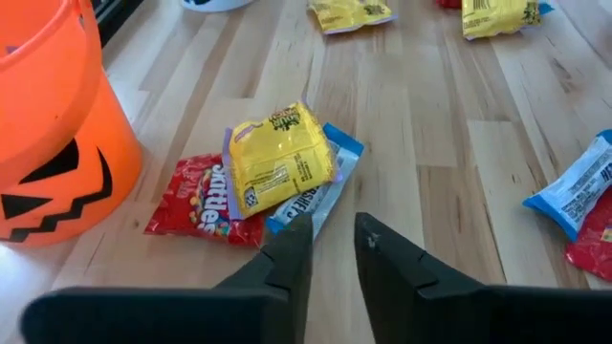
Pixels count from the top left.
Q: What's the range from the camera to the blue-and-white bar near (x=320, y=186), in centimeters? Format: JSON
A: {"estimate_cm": 19.3}
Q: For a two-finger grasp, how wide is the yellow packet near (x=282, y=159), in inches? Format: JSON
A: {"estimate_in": 2.8}
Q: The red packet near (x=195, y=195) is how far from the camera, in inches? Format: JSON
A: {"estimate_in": 8.0}
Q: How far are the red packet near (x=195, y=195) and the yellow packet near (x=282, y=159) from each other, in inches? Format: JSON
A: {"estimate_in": 2.4}
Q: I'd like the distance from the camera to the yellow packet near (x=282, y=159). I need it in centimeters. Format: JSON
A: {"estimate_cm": 20.4}
